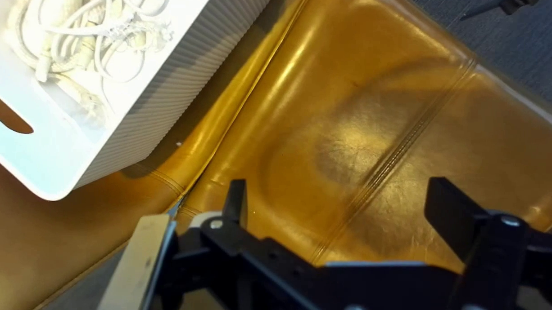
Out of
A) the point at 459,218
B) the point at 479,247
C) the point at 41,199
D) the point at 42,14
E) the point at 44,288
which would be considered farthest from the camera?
the point at 42,14

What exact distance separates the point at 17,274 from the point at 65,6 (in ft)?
1.070

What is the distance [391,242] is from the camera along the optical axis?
475 millimetres

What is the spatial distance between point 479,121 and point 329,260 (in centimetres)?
28.4

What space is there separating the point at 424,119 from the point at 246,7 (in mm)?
276

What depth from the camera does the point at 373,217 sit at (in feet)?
1.552

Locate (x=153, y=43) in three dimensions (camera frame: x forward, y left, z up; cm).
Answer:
(42.7, 15.8, 14.4)

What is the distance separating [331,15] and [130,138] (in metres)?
0.280

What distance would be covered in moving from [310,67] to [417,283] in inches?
14.88

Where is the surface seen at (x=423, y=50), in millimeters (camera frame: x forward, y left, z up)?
(427, -191, 135)

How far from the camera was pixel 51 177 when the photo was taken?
1.067 ft

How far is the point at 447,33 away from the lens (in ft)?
1.411

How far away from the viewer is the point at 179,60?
295mm

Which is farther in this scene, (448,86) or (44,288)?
(448,86)

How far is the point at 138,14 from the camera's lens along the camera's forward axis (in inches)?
16.55

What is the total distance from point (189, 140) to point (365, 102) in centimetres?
24.7

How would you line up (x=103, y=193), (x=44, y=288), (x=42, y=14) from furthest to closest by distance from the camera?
(x=42, y=14), (x=103, y=193), (x=44, y=288)

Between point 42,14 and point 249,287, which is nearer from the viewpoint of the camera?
point 249,287

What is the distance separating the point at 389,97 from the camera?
0.442 metres

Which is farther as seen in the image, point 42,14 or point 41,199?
point 42,14

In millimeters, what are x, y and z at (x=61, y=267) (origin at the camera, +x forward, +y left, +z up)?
(296, 191, -101)

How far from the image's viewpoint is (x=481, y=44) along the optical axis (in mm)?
1060

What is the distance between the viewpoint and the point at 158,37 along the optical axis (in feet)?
1.392
